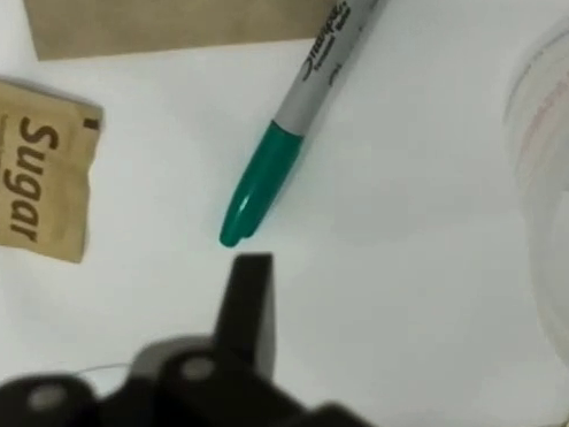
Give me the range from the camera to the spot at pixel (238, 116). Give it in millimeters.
About 291 mm from the camera.
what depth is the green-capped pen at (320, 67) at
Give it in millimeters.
About 272 mm.
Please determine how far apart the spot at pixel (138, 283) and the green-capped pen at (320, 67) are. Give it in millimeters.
Roughly 110 mm.
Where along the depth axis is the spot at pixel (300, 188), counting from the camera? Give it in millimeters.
Approximately 301 mm.
